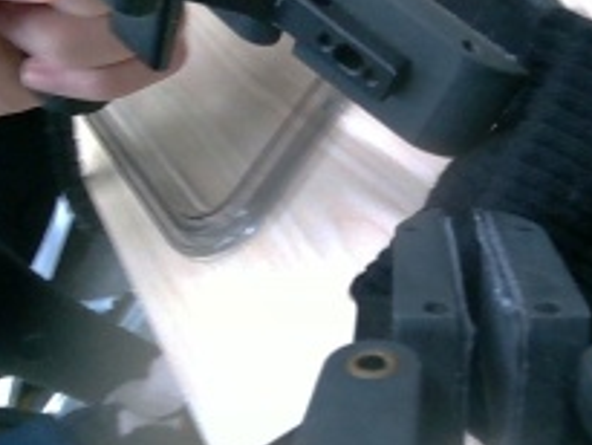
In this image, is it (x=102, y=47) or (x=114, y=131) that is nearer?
(x=102, y=47)

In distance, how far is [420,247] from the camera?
3.64 inches

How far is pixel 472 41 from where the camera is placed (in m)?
0.091

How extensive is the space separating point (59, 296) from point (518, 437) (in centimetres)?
46.2

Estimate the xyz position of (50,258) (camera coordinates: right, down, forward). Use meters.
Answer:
(-0.549, 0.083, 1.553)

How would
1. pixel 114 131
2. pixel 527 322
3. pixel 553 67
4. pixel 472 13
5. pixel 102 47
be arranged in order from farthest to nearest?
pixel 114 131
pixel 102 47
pixel 472 13
pixel 553 67
pixel 527 322

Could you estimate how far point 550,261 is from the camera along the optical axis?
0.263 feet

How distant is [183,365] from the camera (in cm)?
20.2

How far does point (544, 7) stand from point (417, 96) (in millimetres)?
31

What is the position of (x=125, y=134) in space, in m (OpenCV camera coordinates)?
(-0.071, -0.038, 0.285)

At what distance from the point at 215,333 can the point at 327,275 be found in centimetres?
4.4

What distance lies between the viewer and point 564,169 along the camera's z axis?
0.090 meters

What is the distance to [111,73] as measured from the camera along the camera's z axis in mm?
181

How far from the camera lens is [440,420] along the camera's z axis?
7.7cm

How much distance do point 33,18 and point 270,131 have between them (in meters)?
0.075

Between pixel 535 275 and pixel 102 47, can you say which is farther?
pixel 102 47

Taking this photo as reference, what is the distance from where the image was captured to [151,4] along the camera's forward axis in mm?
122

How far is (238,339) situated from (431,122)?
0.110 meters

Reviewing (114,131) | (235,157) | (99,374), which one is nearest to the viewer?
(235,157)

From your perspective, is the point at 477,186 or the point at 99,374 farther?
the point at 99,374

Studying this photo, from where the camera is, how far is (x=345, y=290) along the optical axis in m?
0.167

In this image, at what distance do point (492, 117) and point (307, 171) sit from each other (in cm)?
10.4

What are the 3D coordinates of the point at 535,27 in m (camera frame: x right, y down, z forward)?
(0.040, -0.033, 0.099)
